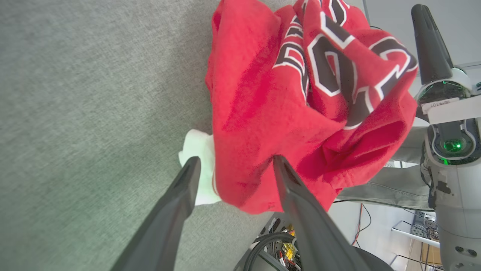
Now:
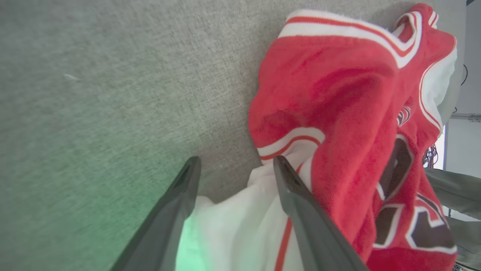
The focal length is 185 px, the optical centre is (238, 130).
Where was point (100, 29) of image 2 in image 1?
out of view
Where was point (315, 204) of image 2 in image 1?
on the gripper
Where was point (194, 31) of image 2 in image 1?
out of view
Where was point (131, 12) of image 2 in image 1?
out of view
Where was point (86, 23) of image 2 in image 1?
out of view
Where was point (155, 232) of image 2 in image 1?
on the gripper
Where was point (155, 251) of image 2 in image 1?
on the gripper
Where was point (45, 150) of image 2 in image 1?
out of view
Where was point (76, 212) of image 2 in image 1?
out of view
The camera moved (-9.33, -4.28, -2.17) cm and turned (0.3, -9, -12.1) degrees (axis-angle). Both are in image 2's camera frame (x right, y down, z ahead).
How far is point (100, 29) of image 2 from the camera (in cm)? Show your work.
In image 1: out of view, so can't triangulate
Depth by eye ≈ 8.3 cm
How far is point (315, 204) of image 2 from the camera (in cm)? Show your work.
In image 1: it moves with the camera, so can't triangulate
Depth by eye ≈ 6.9 cm
